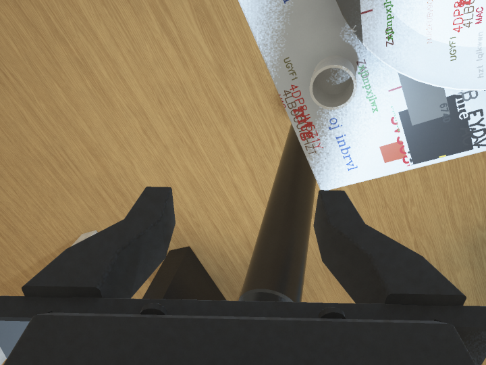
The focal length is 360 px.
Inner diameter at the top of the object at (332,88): 3.4 centimeters
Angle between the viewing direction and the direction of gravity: 36 degrees
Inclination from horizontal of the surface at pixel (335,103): 89 degrees
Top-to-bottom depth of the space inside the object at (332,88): 3.0 centimeters
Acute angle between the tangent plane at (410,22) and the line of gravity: 89 degrees
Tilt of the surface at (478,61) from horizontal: 30 degrees
